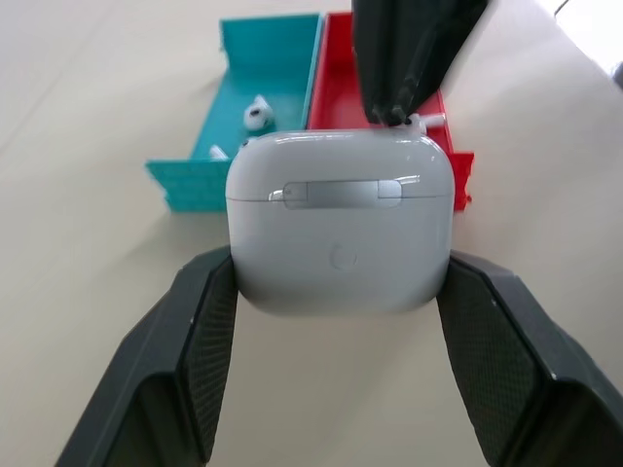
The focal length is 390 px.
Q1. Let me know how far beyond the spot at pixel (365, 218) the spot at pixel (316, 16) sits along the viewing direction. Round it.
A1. Something like 22cm.

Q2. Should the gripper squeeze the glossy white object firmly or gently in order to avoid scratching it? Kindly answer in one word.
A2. Gently

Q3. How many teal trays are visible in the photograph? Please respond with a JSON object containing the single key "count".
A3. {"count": 1}

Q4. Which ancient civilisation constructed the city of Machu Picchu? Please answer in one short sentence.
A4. Machu Picchu was constructed by the Inca civilisation.

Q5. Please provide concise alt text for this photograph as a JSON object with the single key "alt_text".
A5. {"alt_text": "A glossy white case held between two dark gripper fingers above a pale surface, with colourful trays behind it."}

